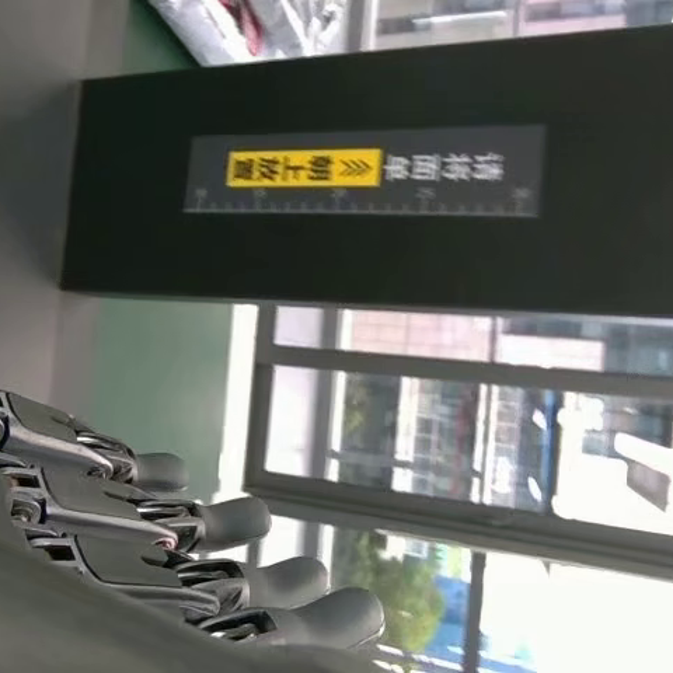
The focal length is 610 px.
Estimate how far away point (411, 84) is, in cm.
33.5
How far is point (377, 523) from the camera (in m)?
2.087
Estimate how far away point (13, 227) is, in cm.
37.1
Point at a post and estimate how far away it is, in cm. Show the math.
Position in the image: (446, 182)
Edges: (455, 45), (455, 309)
Apparent span = 309 - 45 = 264 px
Actual span ≈ 14.5 cm
Depth = focal length × actual span / apparent span = 610 × 14.5 / 264 = 33.5 cm
